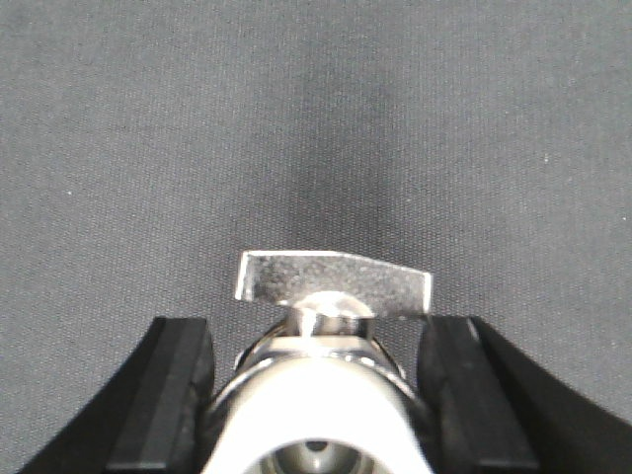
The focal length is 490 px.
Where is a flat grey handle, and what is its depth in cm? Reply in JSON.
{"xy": [335, 284], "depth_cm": 10.8}
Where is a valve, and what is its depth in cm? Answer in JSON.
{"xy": [316, 396], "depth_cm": 8.5}
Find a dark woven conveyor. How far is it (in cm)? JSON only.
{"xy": [316, 118], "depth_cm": 28.8}
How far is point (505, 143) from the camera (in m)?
0.272
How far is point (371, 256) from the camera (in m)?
0.264
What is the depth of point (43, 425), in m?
0.260
